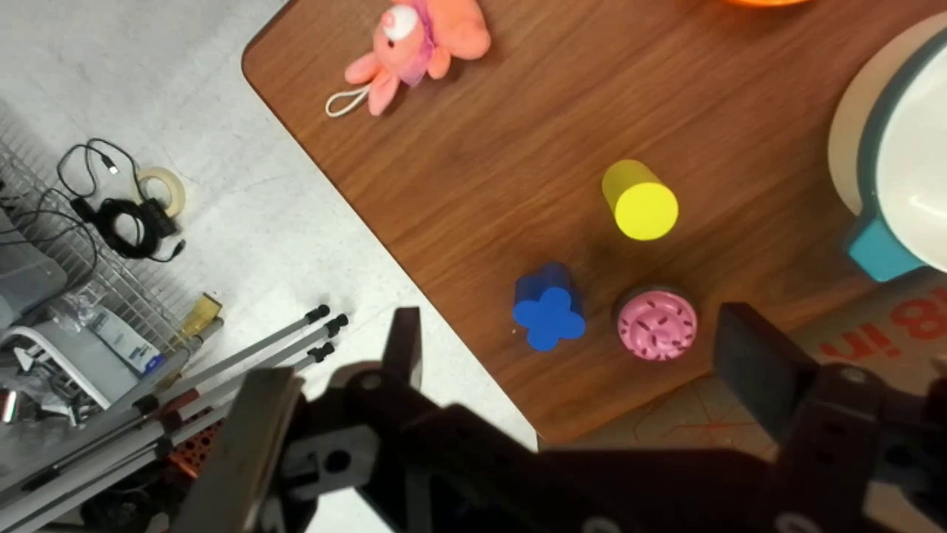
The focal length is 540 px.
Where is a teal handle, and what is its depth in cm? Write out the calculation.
Position in the image: (879, 252)
Edges: (860, 231), (901, 274)
Span in pixels = √((901 - 860)² + (274 - 231)²) = 59 px
Actual span ≈ 3.0 cm
Depth = focal length × actual span / span in pixels = 540 × 3.0 / 59 = 27.5 cm
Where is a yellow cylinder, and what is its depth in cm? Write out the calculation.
Position in the image: (642, 202)
Edges: (616, 222), (659, 179)
Span in pixels = √((659 - 616)² + (222 - 179)²) = 61 px
Actual span ≈ 2.8 cm
Depth = focal length × actual span / span in pixels = 540 × 2.8 / 61 = 24.8 cm
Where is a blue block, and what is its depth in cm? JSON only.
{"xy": [547, 300], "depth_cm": 31.7}
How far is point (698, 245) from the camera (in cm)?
33.5
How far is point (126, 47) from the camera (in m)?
1.092
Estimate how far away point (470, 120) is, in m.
0.326
